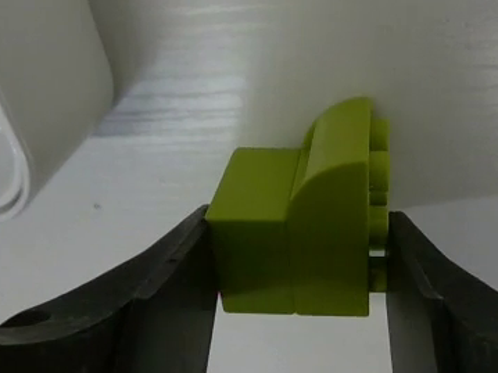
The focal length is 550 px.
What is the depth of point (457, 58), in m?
0.13
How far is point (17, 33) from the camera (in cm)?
10.9
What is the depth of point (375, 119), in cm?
14.0
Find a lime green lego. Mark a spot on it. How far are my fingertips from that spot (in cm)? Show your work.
Where the fingertips would meet: pixel (302, 221), depth ~ 14.9 cm
Lime green lego: pixel (298, 218), depth ~ 12.2 cm
Ahead = object depth - fingertip depth = 12.2 - 14.9 = -2.7 cm
Right of the fingertips ~ 0.0 cm
Down from the fingertips ~ -0.4 cm
Distance = sqrt(ahead**2 + right**2 + down**2) = sqrt((-2.7)**2 + 0.0**2 + (-0.4)**2) = 2.7 cm
